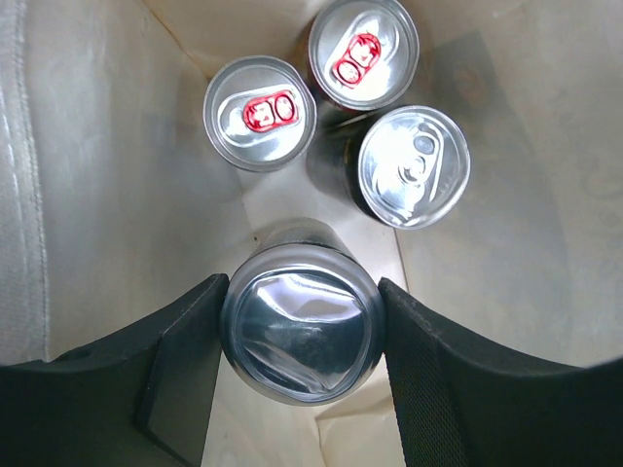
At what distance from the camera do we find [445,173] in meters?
0.174

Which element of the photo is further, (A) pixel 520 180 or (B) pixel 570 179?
(A) pixel 520 180

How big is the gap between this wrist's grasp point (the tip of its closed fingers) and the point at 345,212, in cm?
18.0

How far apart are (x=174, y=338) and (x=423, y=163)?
131mm

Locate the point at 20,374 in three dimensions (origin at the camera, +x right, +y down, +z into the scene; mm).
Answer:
(-32, 16, 43)

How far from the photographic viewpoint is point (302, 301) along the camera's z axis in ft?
0.397

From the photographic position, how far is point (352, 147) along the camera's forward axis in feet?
0.575

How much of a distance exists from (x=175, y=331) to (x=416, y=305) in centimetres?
6.6

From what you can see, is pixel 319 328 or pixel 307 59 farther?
pixel 307 59

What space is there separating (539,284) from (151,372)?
20.0 cm

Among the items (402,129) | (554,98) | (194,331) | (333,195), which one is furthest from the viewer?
(333,195)

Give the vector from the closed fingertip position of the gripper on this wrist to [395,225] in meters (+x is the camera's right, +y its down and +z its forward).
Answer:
(0.044, -0.023, 0.027)

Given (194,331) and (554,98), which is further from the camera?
(554,98)

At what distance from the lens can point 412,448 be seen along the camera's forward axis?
99mm

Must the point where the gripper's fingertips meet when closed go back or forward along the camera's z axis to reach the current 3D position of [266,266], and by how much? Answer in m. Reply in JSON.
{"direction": "back", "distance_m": 0.027}

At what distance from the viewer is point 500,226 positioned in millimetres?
215

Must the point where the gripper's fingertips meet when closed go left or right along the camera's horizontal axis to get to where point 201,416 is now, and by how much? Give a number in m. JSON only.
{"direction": "left", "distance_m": 0.029}

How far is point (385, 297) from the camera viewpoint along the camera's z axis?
0.128 m

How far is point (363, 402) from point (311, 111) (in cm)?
27.1

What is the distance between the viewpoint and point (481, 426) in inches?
2.38

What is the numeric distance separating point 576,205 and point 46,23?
0.189m

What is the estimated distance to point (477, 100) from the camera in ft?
0.603

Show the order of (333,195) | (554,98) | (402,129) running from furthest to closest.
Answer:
(333,195) → (402,129) → (554,98)

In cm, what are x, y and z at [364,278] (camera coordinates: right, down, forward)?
(2.0, 1.4, 12.4)

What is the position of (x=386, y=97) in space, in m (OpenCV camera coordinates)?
(0.039, -0.065, 0.178)

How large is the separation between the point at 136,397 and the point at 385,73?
16.4 cm

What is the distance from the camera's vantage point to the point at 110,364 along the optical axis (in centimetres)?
6.4
